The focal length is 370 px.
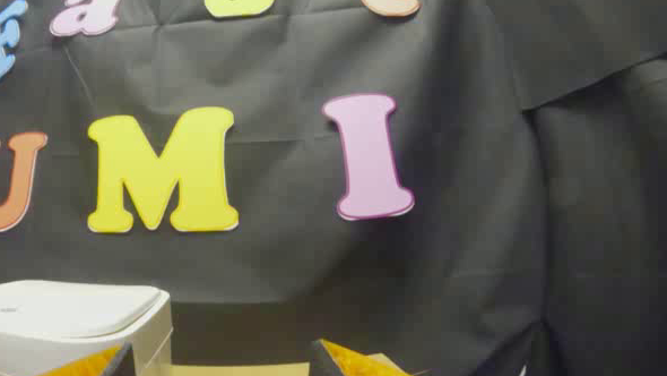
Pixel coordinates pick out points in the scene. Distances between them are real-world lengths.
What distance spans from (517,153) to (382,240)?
0.40 metres

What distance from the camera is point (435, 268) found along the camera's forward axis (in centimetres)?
76.8

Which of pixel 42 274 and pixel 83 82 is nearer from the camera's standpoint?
pixel 42 274

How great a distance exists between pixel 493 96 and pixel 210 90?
0.67 metres

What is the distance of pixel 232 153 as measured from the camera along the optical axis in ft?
2.45

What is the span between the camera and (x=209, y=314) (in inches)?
26.93

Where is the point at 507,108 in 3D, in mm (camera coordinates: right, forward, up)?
(435, 790, 210)

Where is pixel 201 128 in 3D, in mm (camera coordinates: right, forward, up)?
(-283, 742, 150)

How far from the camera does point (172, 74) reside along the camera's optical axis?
0.76 meters

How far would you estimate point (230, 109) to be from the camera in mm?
763

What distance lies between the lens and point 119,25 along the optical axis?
0.76 m

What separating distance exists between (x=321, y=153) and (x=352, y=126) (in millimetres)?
94

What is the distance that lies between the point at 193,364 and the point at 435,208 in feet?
2.14

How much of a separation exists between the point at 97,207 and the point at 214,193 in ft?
0.91

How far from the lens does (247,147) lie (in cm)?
75.3

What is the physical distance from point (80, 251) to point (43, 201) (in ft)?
0.58

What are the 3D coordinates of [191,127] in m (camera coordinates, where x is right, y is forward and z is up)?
(-0.306, 0.739, 0.154)

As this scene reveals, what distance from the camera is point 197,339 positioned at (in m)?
0.67

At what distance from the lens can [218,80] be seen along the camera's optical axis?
77.7 centimetres
